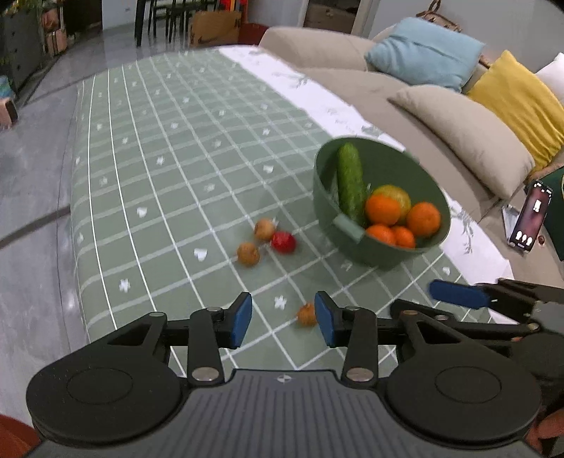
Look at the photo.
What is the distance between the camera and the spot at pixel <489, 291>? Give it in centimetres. 15.0
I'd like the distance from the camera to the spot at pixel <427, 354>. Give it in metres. 0.060
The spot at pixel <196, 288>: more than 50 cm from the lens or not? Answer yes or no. No
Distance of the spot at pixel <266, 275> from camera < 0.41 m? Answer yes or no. Yes
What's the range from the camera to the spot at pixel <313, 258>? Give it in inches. 12.4
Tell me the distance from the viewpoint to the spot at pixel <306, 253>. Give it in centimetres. 31.8
